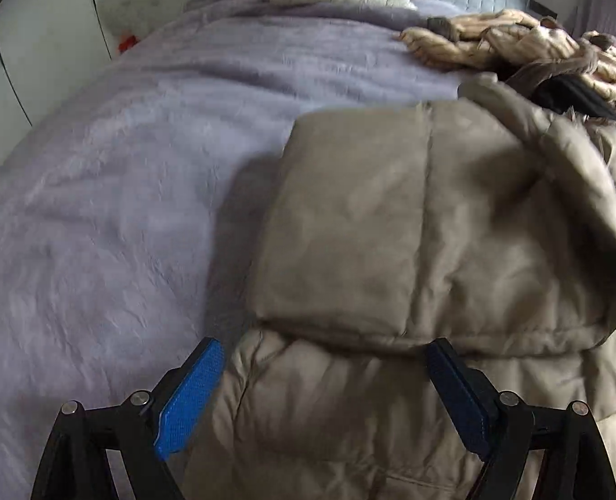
Prompt: Find any blanket. Give the pixel, then the depth in centimetres. If something is missing from the image, reply "missing".
Response: (95, 204), 22 centimeters

Prompt: What's the distance from my viewpoint to the spot at pixel (326, 284)? No need to be exact.
Response: 13 centimeters.

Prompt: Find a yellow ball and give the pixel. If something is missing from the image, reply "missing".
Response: missing

